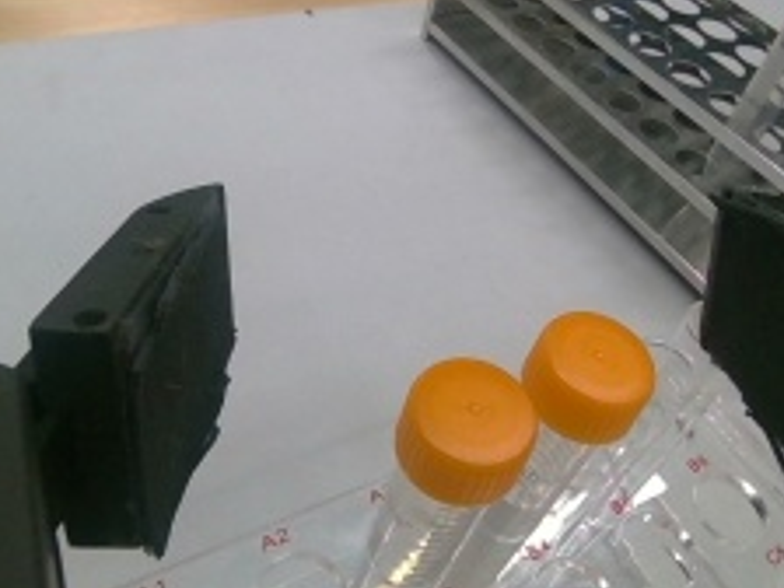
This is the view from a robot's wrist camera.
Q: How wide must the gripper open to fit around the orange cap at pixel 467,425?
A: My estimate is 0.8 inches.
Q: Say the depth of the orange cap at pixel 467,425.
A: Roughly 4.5 inches from the viewpoint.
